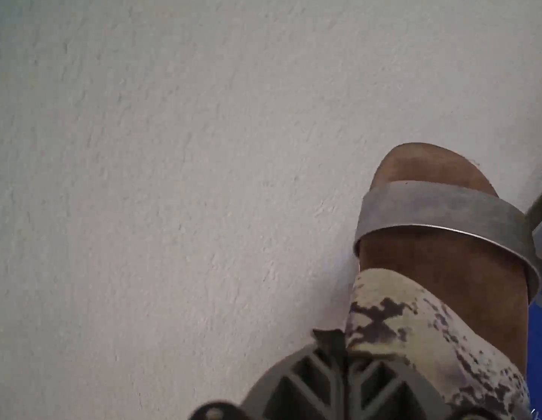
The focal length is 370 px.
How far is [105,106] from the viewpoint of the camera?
0.19 m

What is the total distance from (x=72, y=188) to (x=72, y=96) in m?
0.05

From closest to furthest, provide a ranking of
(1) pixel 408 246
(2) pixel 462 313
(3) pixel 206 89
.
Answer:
1. (2) pixel 462 313
2. (1) pixel 408 246
3. (3) pixel 206 89

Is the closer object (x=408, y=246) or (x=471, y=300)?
(x=471, y=300)

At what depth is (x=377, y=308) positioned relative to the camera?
109mm

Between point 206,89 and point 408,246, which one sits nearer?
point 408,246

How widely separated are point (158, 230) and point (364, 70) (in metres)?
0.17

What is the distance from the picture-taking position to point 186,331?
0.25 m

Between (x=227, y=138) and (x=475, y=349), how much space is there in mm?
173

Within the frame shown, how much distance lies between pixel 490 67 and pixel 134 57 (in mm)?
278

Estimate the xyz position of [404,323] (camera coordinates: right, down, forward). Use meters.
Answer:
(0.040, 0.034, 0.104)

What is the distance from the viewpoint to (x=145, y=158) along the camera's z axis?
20.9 cm

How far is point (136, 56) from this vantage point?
0.19 metres

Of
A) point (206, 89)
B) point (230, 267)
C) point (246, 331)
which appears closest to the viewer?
point (206, 89)

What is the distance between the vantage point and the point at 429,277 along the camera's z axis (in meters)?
0.14

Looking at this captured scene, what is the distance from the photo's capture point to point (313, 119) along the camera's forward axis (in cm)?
24.1

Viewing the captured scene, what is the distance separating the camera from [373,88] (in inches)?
9.91

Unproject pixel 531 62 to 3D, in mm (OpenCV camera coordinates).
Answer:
(245, -149, 308)

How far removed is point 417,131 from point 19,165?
0.26 m

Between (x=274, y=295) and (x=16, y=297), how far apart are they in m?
0.16

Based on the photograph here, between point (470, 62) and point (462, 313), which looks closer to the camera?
point (462, 313)

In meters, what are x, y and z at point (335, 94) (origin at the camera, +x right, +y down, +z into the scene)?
(0.041, -0.077, 0.242)

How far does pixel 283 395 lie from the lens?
3.34 inches
